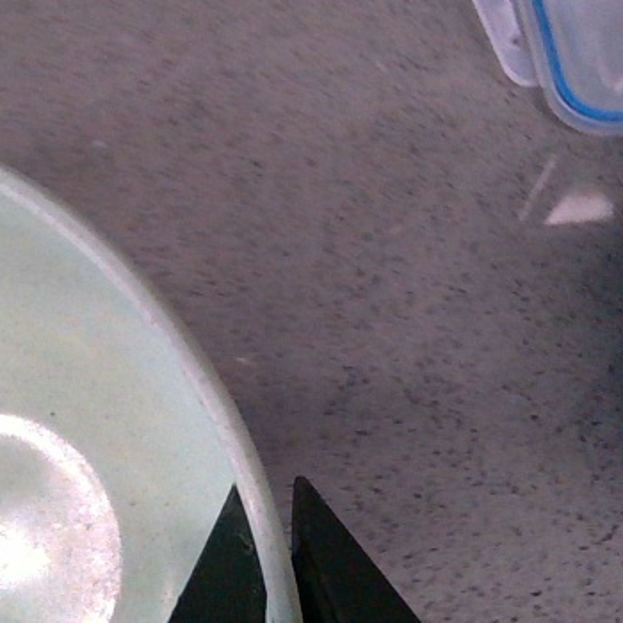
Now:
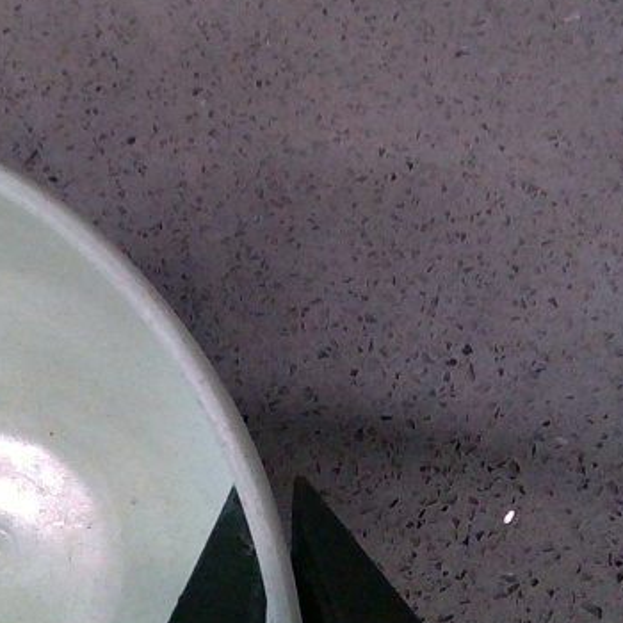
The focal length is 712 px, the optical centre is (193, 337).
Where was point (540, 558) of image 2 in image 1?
hidden
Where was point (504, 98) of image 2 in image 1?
hidden
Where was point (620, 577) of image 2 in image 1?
hidden
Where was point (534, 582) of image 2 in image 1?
hidden
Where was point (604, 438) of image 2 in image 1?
hidden
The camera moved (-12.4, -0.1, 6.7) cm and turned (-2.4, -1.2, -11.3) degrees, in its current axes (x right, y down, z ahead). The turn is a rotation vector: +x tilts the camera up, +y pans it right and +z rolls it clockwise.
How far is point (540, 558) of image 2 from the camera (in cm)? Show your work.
In image 1: hidden, so can't triangulate
Estimated depth ≈ 15.6 cm
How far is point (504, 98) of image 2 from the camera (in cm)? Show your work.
In image 1: hidden, so can't triangulate
Estimated depth ≈ 19.2 cm
